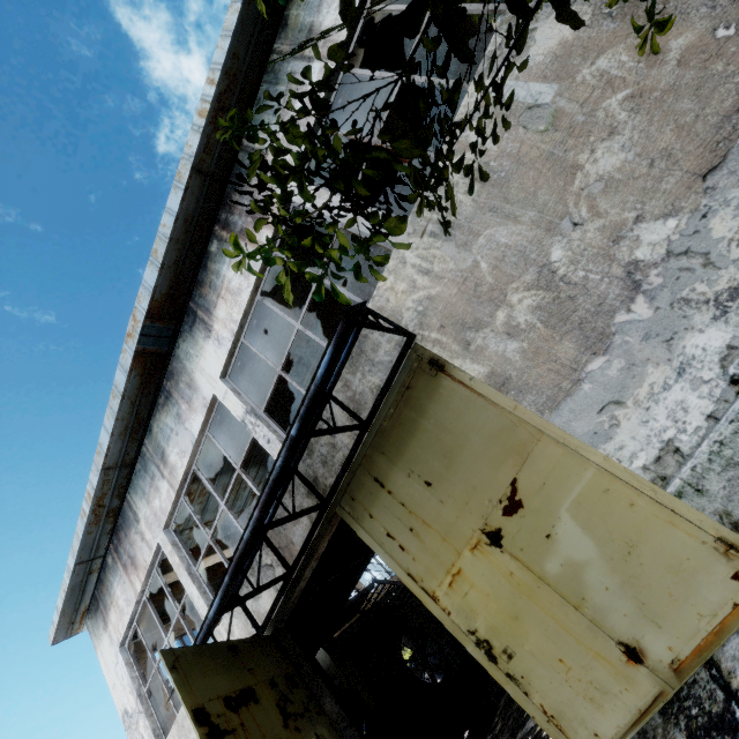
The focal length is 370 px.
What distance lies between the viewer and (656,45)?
7.95 ft

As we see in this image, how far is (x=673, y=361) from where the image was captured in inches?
136

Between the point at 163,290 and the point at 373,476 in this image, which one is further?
the point at 163,290

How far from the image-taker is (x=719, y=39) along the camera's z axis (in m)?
3.35

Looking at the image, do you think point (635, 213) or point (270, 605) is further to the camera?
point (270, 605)

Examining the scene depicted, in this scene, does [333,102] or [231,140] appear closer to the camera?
[231,140]

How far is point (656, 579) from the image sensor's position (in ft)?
11.3

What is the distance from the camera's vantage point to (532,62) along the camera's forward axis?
4.27m

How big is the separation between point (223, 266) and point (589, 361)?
6800 mm

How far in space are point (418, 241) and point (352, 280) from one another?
7.19 meters

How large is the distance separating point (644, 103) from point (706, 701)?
540 cm

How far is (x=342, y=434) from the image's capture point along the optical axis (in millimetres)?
5664

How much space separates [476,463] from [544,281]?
2.24m

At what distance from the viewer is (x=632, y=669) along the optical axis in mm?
3523

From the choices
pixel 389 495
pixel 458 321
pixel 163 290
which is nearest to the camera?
pixel 458 321

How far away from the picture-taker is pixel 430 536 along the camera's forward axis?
4.75 m

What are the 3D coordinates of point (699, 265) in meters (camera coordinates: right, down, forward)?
(3.01, -0.95, 3.38)

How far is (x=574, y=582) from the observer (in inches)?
150

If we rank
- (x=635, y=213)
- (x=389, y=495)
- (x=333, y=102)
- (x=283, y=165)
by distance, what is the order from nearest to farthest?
(x=283, y=165), (x=635, y=213), (x=389, y=495), (x=333, y=102)

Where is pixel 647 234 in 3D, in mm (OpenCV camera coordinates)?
(2707, -1311, 3602)

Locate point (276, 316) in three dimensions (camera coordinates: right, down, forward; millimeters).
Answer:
(-2657, -1502, 10562)

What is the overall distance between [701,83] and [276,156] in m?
3.99

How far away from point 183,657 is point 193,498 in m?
8.26
